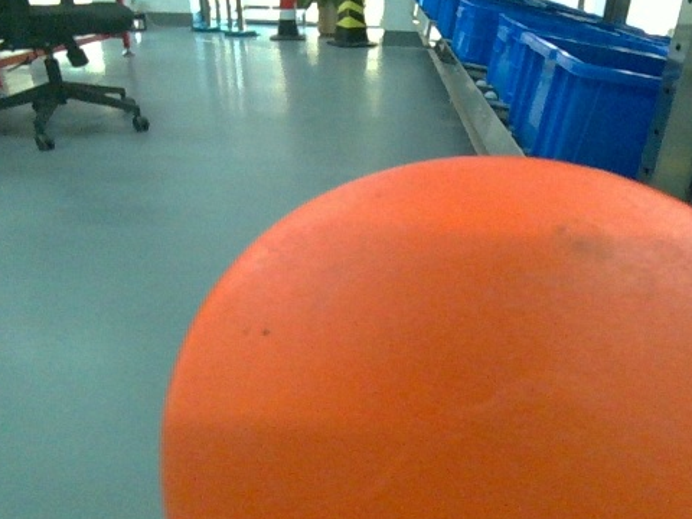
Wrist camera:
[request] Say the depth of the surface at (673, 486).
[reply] 2.2 inches
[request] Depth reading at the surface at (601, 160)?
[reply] 32.5 inches
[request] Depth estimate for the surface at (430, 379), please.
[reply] 2.6 inches
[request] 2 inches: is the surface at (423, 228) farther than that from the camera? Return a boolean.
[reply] True
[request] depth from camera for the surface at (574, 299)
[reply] 2.8 inches
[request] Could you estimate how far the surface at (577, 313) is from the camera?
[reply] 2.8 inches
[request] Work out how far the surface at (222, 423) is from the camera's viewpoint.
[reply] 2.7 inches
